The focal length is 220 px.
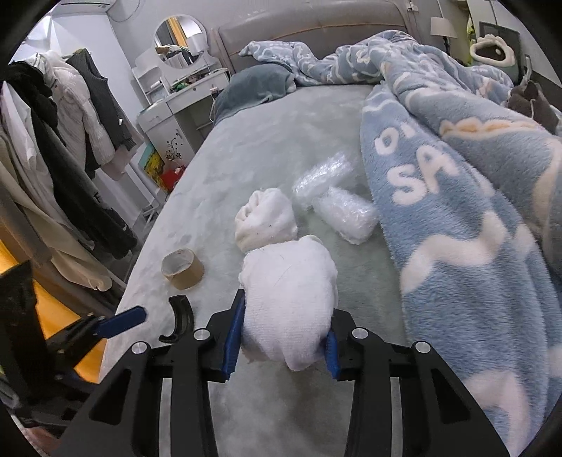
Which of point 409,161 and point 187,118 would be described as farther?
point 187,118

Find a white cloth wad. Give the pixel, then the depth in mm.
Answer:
(289,302), 84 mm

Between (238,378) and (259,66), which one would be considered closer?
(238,378)

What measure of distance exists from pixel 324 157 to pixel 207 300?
24.4cm

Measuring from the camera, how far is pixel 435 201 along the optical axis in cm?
12.5

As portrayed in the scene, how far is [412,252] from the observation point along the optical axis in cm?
12.7

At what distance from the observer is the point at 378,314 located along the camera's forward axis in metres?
0.135

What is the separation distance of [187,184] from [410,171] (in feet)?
1.298

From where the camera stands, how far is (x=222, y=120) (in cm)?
75.5

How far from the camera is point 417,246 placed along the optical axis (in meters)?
0.125

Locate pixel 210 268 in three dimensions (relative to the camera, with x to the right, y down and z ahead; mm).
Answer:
(-74, 33, 219)

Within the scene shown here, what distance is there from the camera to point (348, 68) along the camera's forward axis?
22.02 inches

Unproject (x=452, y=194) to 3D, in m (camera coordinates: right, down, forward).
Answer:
(0.119, -0.029, 0.112)

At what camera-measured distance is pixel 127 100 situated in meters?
1.098

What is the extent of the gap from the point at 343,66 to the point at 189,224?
0.747m

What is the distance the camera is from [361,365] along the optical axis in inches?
2.38

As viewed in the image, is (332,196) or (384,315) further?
(332,196)

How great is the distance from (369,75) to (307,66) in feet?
1.173
